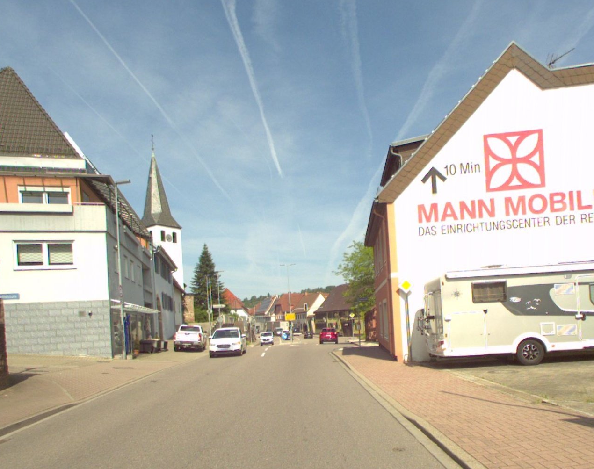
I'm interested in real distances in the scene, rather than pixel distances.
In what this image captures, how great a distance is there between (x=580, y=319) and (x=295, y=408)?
950 cm

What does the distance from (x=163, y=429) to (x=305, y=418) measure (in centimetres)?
220

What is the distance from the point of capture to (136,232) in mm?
29337

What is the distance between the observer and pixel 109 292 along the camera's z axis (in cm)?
2118

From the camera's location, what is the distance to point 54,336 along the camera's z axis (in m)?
19.6

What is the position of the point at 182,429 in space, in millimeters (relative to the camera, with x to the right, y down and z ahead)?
(-1720, 2858, 6380)

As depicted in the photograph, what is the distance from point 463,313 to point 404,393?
190 inches

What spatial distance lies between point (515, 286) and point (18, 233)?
19.8m

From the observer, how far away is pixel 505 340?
12.8m

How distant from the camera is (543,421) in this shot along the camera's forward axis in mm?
5512

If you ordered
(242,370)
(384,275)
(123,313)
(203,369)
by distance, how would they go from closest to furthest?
(242,370) < (203,369) < (384,275) < (123,313)

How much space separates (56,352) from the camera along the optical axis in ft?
64.0

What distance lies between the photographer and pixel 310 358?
65.9 ft

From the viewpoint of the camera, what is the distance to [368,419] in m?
6.71

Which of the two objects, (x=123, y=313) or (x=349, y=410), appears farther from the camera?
(x=123, y=313)

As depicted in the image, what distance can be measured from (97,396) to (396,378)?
7.71 m

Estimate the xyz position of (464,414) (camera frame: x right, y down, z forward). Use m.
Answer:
(2.46, 2.59, 6.30)

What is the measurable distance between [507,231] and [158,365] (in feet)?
48.2

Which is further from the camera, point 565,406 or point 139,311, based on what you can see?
point 139,311

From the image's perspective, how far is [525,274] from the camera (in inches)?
515

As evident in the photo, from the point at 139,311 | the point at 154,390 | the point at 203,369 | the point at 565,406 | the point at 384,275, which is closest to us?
the point at 565,406

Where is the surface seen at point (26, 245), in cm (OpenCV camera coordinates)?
(-1189, 53, 2019)

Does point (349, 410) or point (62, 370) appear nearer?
point (349, 410)
